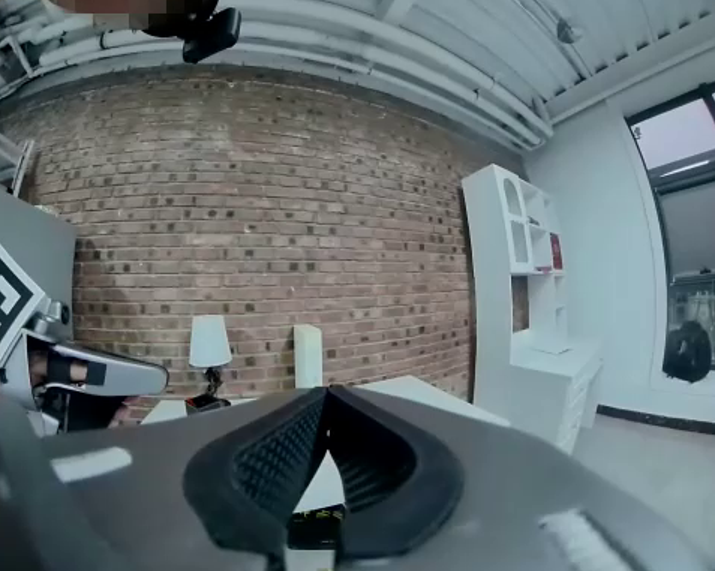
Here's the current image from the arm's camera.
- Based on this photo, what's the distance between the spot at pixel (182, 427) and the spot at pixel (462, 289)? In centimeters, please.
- 154.7 centimetres.
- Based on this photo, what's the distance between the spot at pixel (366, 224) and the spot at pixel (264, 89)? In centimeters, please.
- 96.0 centimetres.
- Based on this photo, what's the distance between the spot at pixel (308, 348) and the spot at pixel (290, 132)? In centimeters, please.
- 104.2 centimetres.
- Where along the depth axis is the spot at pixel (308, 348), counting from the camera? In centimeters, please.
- 74.1 centimetres.
